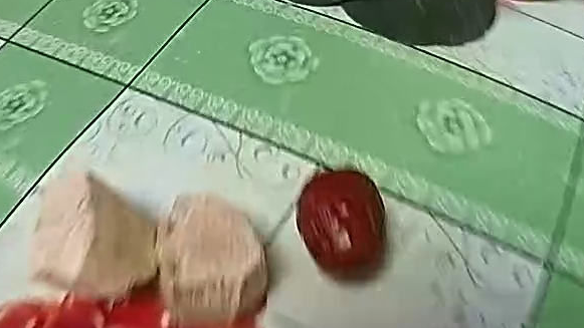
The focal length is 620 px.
Query: Does the brown round fruit near <341, 222> span less than 0.95 cm in width? (Y/N)
Result: N
Query: Compared to the pale octagonal chunk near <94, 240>, is the brown round fruit near <341, 222> more to the left or to the right in this photo?
Result: right
Query: Check this for me: is the pale octagonal chunk narrower than 5 cm? (Y/N)
Result: Y
